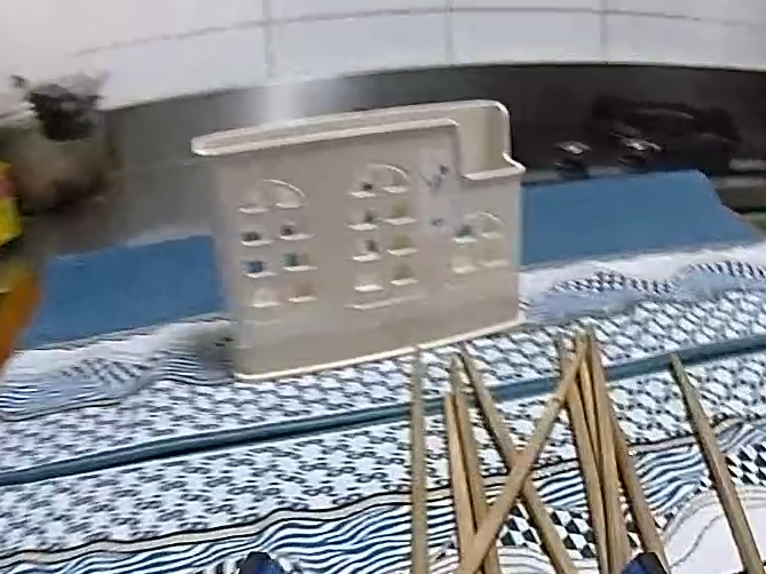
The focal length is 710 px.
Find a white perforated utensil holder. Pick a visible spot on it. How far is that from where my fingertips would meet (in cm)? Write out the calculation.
Where the fingertips would meet: pixel (452, 572), depth: about 13.1 cm
White perforated utensil holder: pixel (365, 234), depth: about 39.9 cm
Forward = object depth - fingertip depth = 39.9 - 13.1 = 26.8 cm
Right of the fingertips: about -5.0 cm
Down from the fingertips: about -12.3 cm
Total distance = sqrt(forward^2 + right^2 + down^2) = sqrt(26.8^2 + (-5.0)^2 + (-12.3)^2) = 29.9 cm
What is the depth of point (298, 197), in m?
0.375
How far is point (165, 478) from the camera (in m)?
0.342
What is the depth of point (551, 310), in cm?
49.5
